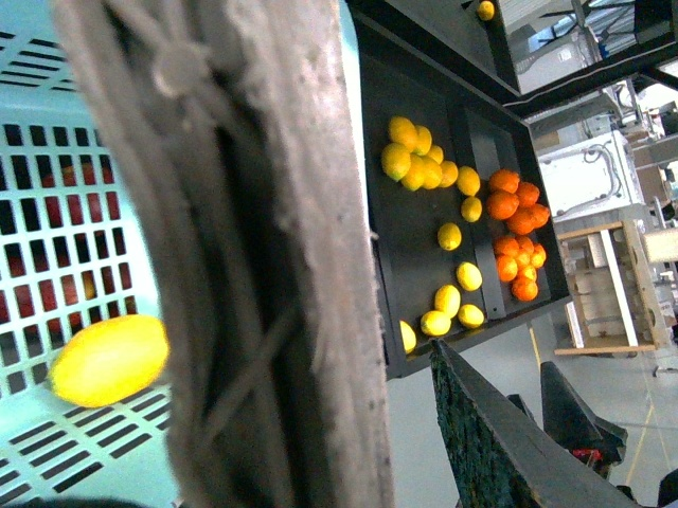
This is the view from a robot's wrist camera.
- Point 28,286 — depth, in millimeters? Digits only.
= 282
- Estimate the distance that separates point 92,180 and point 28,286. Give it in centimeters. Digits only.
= 8.8
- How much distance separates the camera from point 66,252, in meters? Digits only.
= 0.302
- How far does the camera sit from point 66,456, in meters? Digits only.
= 0.254
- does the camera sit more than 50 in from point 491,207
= no
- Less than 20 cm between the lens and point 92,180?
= no
